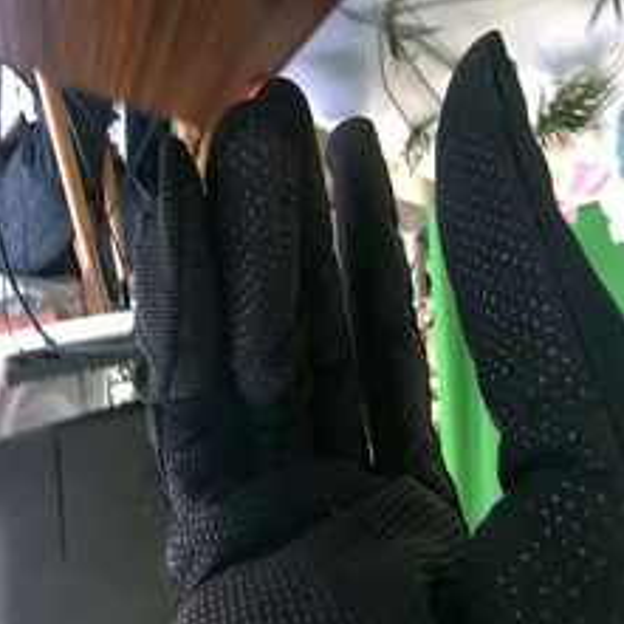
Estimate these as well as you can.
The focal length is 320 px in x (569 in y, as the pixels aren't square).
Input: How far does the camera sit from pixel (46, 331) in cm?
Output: 55.2 cm
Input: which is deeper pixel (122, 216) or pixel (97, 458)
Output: pixel (122, 216)
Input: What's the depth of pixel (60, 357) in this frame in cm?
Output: 59.8 cm
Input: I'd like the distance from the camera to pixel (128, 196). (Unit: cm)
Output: 87.4 cm
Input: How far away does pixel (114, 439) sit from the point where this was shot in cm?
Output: 61.4 cm
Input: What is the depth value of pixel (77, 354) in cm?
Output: 62.3 cm
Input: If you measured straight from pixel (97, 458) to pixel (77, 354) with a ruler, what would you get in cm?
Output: 12.6 cm
